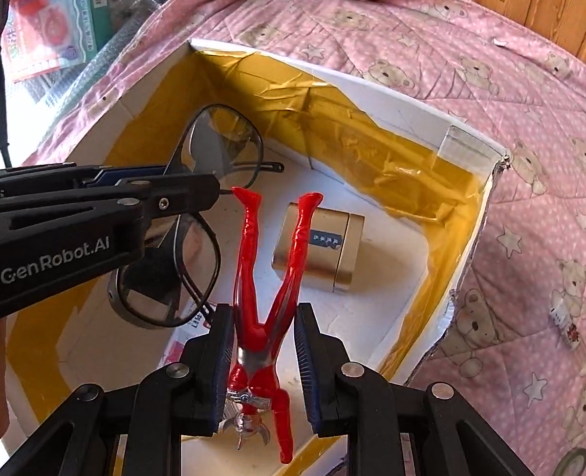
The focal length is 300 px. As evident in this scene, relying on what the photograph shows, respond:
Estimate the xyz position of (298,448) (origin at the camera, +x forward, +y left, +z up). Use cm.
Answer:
(17.5, -0.8, -14.8)

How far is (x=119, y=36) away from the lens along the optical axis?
37.6cm

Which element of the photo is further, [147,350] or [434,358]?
[147,350]

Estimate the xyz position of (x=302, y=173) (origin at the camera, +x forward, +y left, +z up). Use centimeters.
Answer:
(25.4, -0.8, 5.5)

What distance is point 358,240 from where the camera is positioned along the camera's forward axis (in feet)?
0.596

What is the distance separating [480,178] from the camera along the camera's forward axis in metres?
0.135

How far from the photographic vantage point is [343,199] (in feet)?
0.797

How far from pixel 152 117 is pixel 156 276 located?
0.419ft

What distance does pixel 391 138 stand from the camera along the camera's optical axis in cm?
15.9

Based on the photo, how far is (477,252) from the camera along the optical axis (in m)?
0.212

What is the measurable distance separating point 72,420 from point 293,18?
1.500 feet

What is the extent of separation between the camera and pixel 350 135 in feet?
0.597

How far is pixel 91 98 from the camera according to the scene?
0.358 m

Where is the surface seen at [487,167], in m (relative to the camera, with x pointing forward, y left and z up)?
(0.125, -0.099, 0.034)

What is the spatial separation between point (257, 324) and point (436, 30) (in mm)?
415

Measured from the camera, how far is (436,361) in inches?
7.43

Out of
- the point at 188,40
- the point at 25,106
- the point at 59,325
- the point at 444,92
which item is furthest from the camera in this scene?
the point at 25,106

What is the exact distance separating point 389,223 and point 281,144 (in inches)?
4.30

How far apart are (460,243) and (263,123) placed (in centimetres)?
17.0

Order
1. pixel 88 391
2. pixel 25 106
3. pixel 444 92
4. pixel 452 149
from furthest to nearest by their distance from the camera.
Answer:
1. pixel 25 106
2. pixel 444 92
3. pixel 452 149
4. pixel 88 391

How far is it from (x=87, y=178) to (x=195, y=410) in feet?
0.381

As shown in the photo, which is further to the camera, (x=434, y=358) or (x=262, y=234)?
(x=262, y=234)

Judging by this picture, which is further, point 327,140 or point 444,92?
point 444,92
